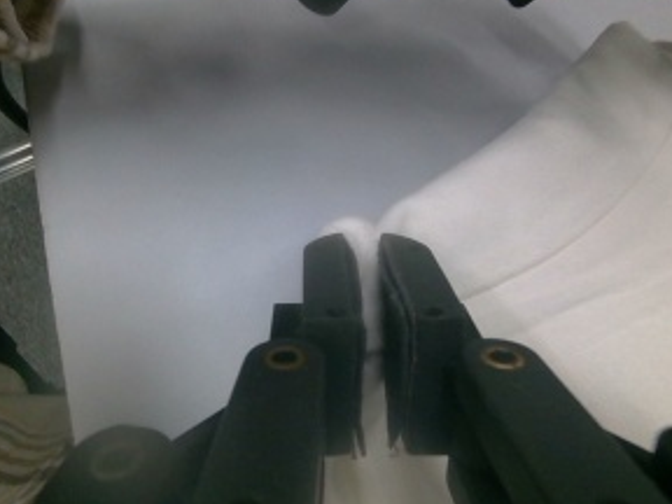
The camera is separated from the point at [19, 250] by 0.98 m.
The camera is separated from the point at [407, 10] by 0.20 m.
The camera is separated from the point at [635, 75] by 0.16 m.
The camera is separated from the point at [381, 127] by 0.17 m.
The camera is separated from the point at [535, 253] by 0.12 m.
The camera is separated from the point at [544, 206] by 0.13 m.
